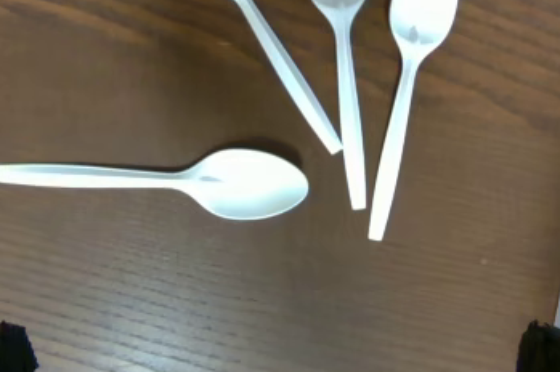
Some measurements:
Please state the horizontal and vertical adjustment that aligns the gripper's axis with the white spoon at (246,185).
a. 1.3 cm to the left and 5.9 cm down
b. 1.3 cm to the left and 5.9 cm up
a. 1.3 cm to the left and 5.9 cm down
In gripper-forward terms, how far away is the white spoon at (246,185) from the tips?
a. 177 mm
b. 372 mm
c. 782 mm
a. 177 mm
